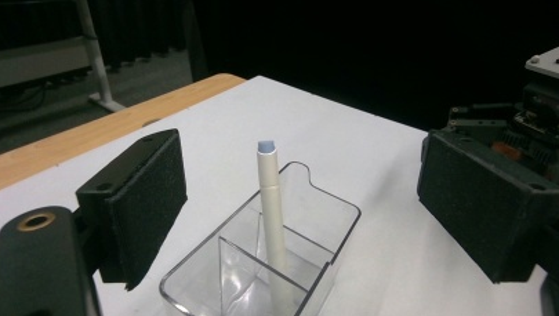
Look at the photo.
Estimate the real-world distance between point column 341, row 129 and point column 280, row 222. Use millimetres. Tell me briefly. Answer: About 317 mm.
Give the depth of the pen relative to the camera. Use millimetres. Tell me briefly. Answer: Estimated at 196 mm.
Please estimate how far the container near column 195, row 286 lies from point column 138, row 91. Use millimetres. Tell me briefly. Answer: 2092 mm
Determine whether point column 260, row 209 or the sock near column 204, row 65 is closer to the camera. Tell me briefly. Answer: I can't see the sock here.
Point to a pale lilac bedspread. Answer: This image doesn't seem to have a pale lilac bedspread in it.
Along the optical axis, what's the offset from point column 373, row 264 to point column 17, row 102, in millimetres? Tell me briefly. Answer: Roughly 1494 mm farther from the camera.
